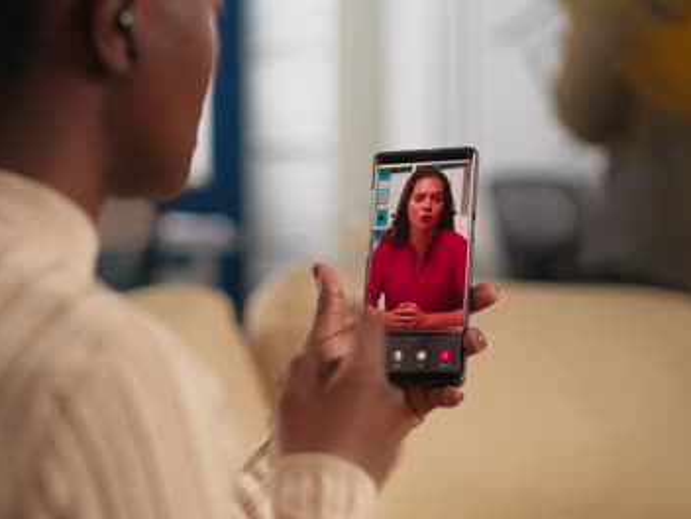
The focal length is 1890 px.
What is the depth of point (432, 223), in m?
1.257
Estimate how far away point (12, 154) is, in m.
1.006
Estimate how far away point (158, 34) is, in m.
1.013
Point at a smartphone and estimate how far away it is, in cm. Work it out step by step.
Pixel: (423, 260)
Endpoints: (421, 384), (423, 150)
Span in pixels = √((423 − 421)² + (384 − 150)²) = 234 px
True span ≈ 15.5 cm
Depth = focal length × true span ÷ span in pixels = 1890 × 15.5 ÷ 234 = 125.2 cm
